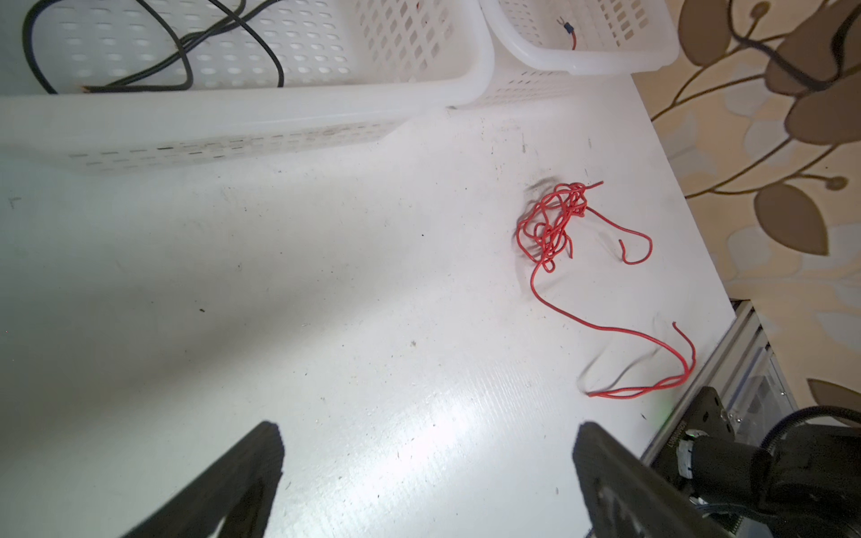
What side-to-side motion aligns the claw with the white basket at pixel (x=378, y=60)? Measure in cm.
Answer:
left by 3.9 centimeters
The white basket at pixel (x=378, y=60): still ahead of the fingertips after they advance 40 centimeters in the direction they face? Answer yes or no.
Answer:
no
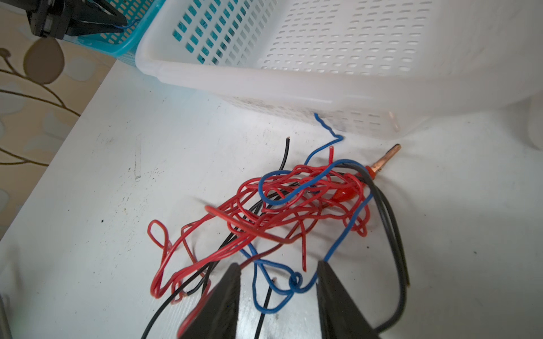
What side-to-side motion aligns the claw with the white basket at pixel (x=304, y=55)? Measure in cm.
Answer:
right by 3.5 centimeters
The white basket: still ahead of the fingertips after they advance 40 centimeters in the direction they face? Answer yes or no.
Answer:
no
